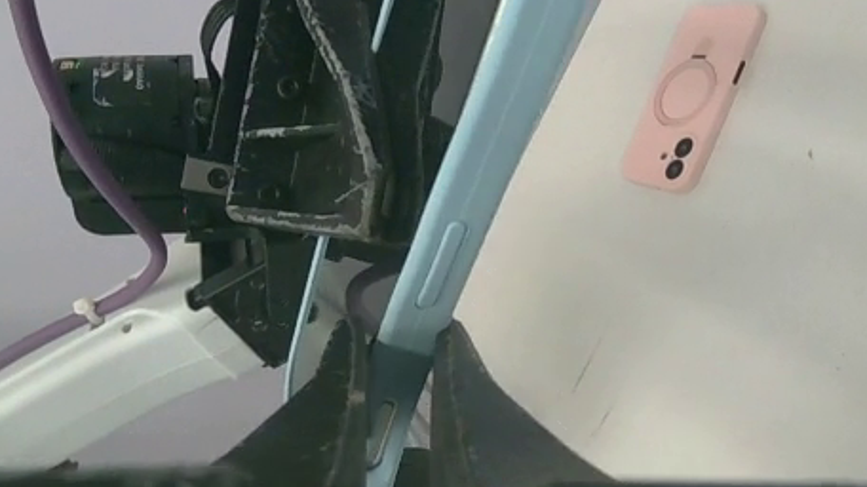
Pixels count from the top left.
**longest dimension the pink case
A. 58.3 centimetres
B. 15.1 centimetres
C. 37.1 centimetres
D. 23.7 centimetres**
B. 15.1 centimetres

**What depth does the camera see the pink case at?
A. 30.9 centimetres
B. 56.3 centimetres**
B. 56.3 centimetres

